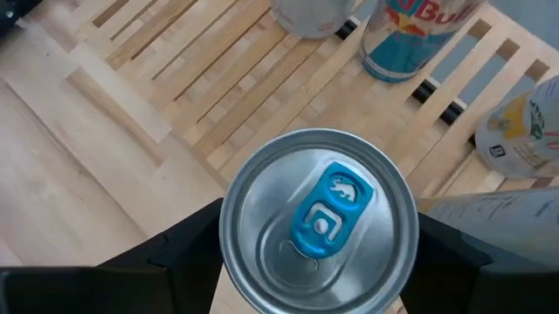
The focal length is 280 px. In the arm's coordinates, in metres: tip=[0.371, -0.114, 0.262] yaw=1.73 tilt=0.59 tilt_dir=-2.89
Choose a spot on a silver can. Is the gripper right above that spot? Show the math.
Silver can: at (319, 227)
Going straight down, the gripper lands at: (304, 207)
Gap right in the picture: about 0.003 m
Gap up in the picture: about -0.008 m
Picture right, in the arm's axes = (cos(yaw), sin(yaw)) = (cos(1.73), sin(1.73)) = (-0.159, 0.987)
Picture up, in the arm's axes = (-sin(yaw), cos(yaw)) = (-0.987, -0.159)
Move = gap right * picture right + gap up * picture up = 0.003 * (-0.159, 0.987) + (-0.008) * (-0.987, -0.159) = (0.007, 0.004) m
Goal = tip + move = (0.371, -0.114) + (0.007, 0.004) = (0.378, -0.110) m
Length of the move = sqrt(0.007^2 + 0.004^2) = 0.008 m
Lined up (within 0.02 m)? 0.008 < 0.02, so yes
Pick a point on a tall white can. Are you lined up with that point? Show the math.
Tall white can: at (311, 17)
Going straight down, the gripper lands at: (304, 207)
Gap right in the picture: about 0.010 m
Gap up in the picture: about 0.138 m
Picture right, in the arm's axes = (cos(yaw), sin(yaw)) = (cos(1.73), sin(1.73)) = (-0.159, 0.987)
Picture up, in the arm's axes = (-sin(yaw), cos(yaw)) = (-0.987, -0.159)
Move = gap right * picture right + gap up * picture up = 0.010 * (-0.159, 0.987) + 0.138 * (-0.987, -0.159) = (-0.138, -0.012) m
Goal = tip + move = (0.371, -0.114) + (-0.138, -0.012) = (0.233, -0.126) m
Length of the move = sqrt((-0.138)^2 + (-0.012)^2) = 0.139 m
Lined up (within 0.02 m)? 0.139 >= 0.02, so no
